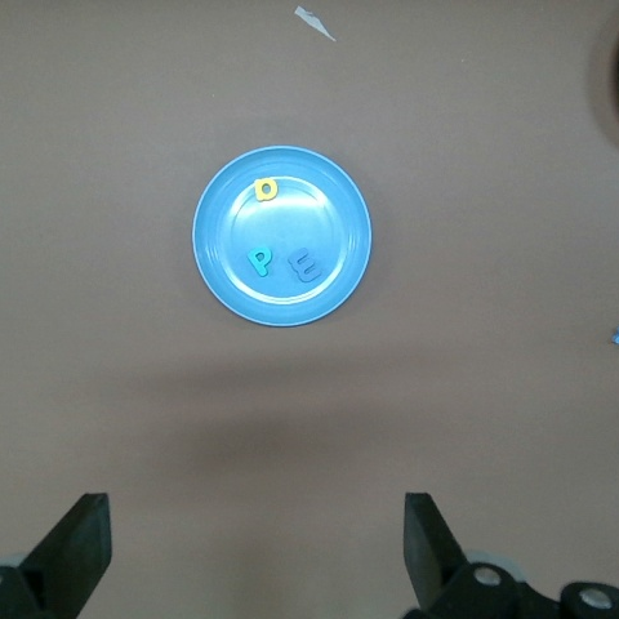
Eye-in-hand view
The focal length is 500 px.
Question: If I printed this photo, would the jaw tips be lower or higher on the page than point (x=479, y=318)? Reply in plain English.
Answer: The jaw tips are lower in the photo.

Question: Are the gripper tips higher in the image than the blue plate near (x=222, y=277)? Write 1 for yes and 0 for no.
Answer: 0.

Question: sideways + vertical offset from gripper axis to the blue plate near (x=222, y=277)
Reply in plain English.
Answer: Shift 2.6 in to the left and 2.7 in up.

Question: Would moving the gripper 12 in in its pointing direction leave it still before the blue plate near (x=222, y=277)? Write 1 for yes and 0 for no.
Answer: 1

